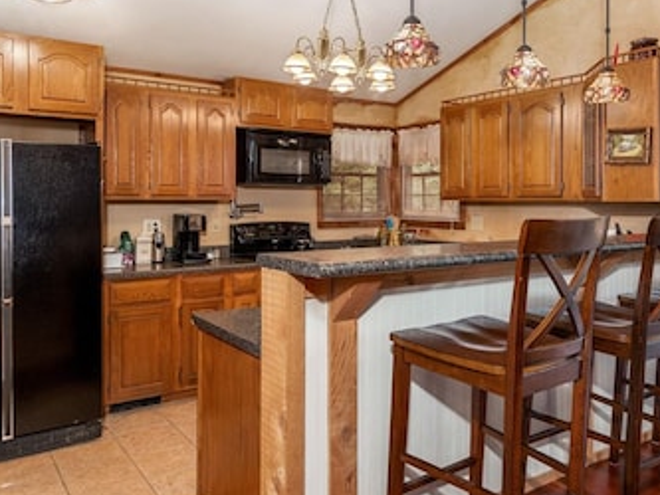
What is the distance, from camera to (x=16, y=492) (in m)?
2.81

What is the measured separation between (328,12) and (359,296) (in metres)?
2.92

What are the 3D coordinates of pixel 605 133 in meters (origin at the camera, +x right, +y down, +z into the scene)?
(1.78, -0.75, 3.56)

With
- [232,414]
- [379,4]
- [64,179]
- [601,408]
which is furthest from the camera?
[379,4]

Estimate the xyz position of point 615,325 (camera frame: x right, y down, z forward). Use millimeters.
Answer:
(979, 260, 1951)

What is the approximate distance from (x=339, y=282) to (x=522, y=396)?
0.59m

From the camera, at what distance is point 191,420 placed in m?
3.63

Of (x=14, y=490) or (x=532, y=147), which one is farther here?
(x=532, y=147)

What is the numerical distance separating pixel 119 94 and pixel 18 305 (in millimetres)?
1523

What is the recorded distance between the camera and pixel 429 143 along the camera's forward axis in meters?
5.28

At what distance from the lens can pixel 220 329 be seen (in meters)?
2.11

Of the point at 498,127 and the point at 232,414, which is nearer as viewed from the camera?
the point at 232,414

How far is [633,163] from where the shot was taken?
3.41m

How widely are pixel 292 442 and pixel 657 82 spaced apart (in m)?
2.98

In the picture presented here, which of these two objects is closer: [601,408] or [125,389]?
[601,408]

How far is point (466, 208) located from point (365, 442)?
348 centimetres

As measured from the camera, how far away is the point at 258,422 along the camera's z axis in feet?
6.36

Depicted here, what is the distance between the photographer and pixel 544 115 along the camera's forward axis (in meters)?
3.92

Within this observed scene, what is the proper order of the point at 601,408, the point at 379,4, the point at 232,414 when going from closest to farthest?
the point at 232,414 < the point at 601,408 < the point at 379,4

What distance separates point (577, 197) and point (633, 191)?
392 mm

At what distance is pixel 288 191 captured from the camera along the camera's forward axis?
16.4 ft

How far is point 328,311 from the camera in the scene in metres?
1.74

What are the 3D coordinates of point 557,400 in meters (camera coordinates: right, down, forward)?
(0.96, 0.63, 2.42)
